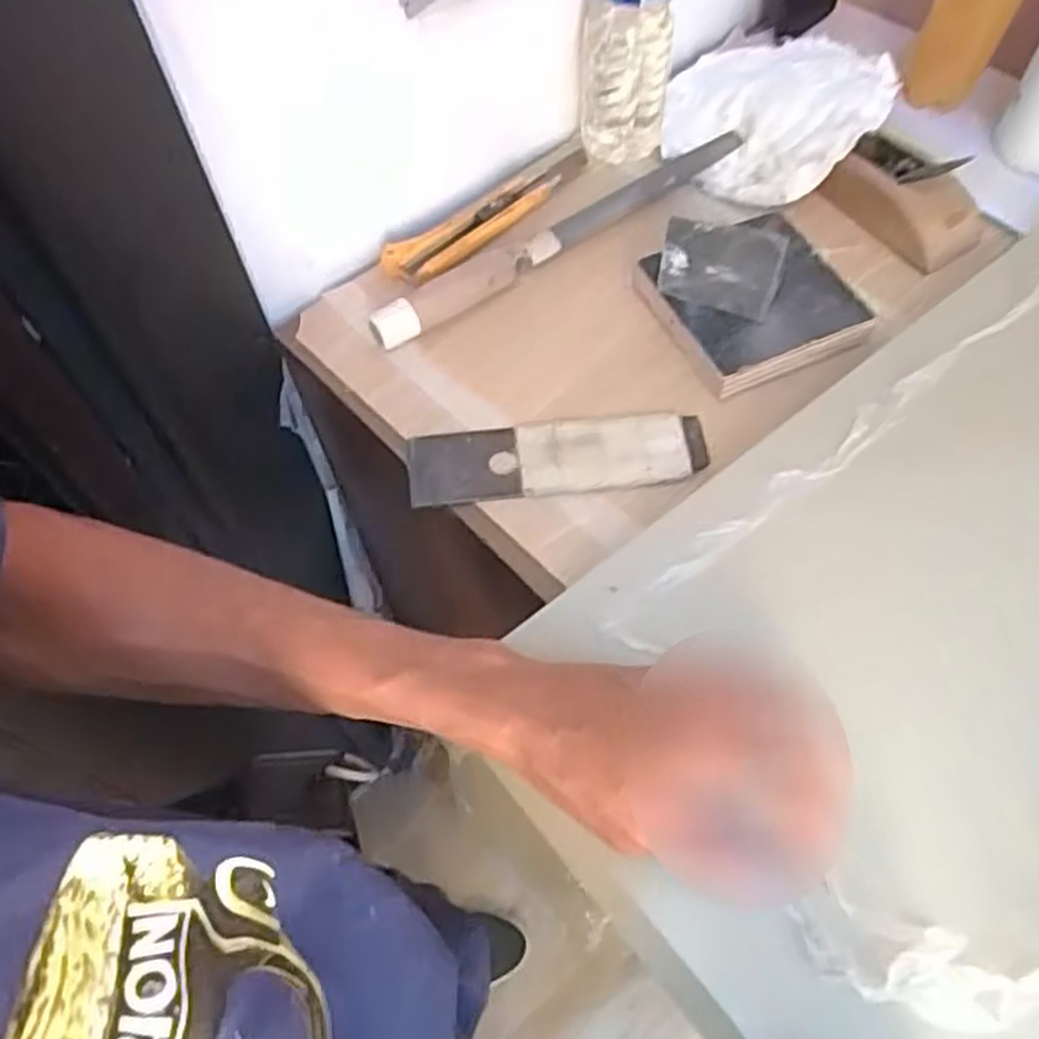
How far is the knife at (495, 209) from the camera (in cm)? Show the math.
Edges: (386, 273), (587, 158)
True span parallel to the image plane ≈ 17.6 cm
Span in pixels = √((587 − 386)² + (273 − 158)²) = 232 px
Focal length ≈ 830 px
Distance = focal length × true span ÷ span in pixels = 830 × 17.6 ÷ 232 = 63.0 cm
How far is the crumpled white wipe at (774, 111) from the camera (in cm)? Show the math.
Edges: (662, 125), (900, 87)
True span parallel to the image plane ≈ 19.1 cm
Span in pixels = √((900 − 662)² + (125 − 87)²) = 241 px
Distance = focal length × true span ÷ span in pixels = 830 × 19.1 ÷ 241 = 65.8 cm
